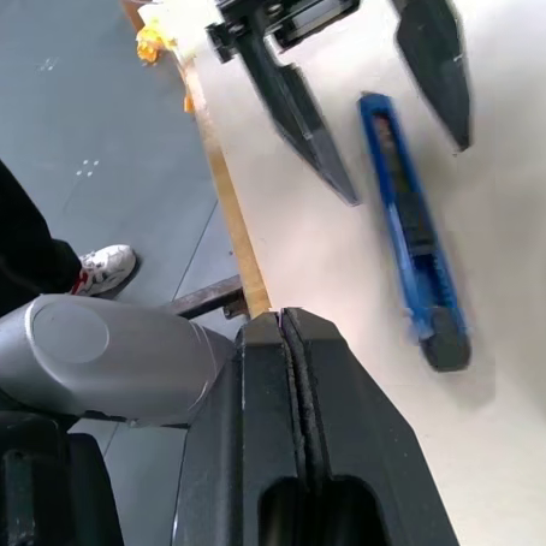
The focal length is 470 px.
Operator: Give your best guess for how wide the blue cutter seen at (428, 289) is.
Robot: ~1.4cm.
